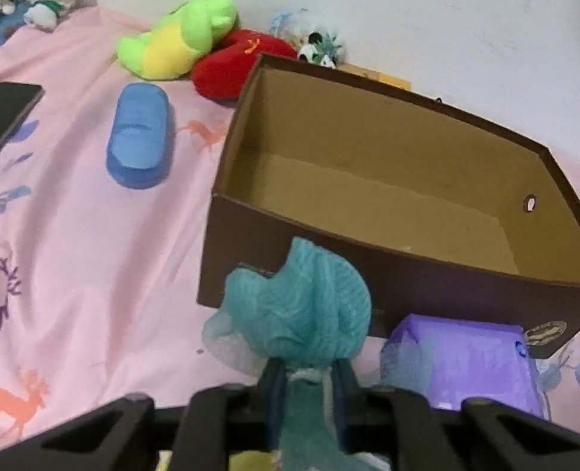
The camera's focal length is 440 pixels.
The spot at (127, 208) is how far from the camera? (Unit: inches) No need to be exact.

About 15 inches.

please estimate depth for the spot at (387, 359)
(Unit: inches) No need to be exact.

About 12 inches.

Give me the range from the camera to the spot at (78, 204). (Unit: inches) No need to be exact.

About 15 inches.

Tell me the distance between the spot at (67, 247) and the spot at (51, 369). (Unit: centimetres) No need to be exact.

About 10 centimetres.

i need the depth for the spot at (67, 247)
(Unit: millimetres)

About 341 millimetres.

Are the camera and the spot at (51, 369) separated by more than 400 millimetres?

No.

